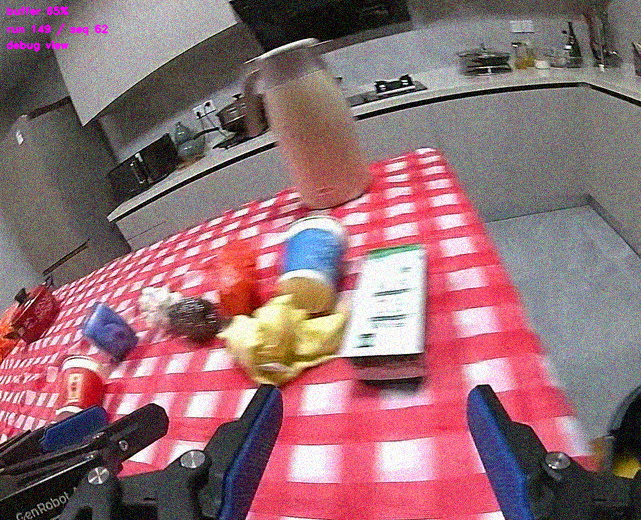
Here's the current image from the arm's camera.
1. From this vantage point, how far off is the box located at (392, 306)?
Its depth is about 0.26 metres.
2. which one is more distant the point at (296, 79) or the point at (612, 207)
The point at (612, 207) sits farther back.
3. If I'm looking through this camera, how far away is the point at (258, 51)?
I'd estimate 1.90 metres.
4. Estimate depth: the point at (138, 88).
It's about 1.90 metres away.
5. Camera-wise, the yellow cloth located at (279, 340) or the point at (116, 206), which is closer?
the yellow cloth located at (279, 340)
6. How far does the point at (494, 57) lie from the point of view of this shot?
Around 1.54 metres.
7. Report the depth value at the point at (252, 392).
Close to 0.28 metres.
